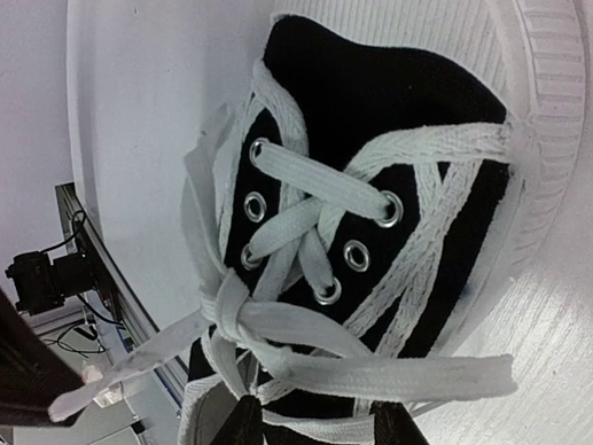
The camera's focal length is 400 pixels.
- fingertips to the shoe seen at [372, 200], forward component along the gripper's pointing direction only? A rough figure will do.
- 2cm
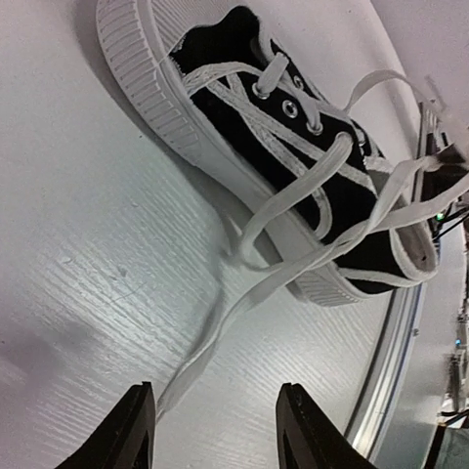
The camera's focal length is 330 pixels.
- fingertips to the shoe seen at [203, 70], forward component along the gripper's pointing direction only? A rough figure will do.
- 8cm
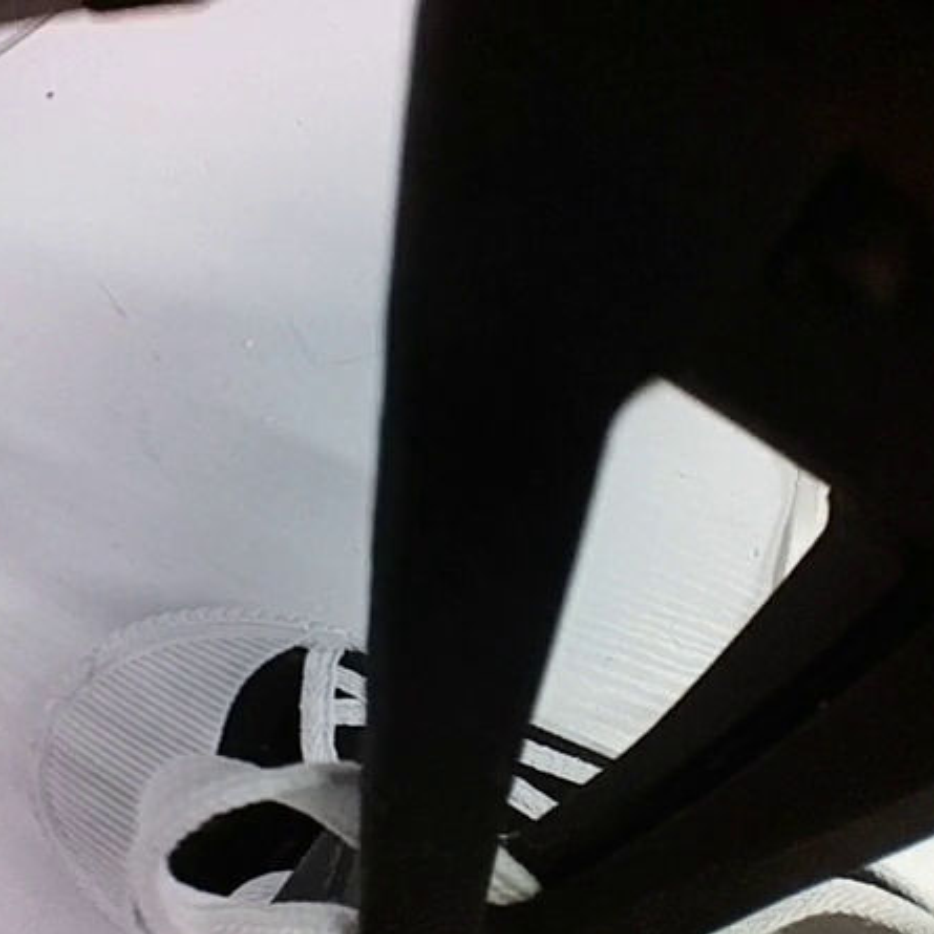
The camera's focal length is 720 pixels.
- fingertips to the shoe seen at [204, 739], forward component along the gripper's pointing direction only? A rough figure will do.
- 4cm
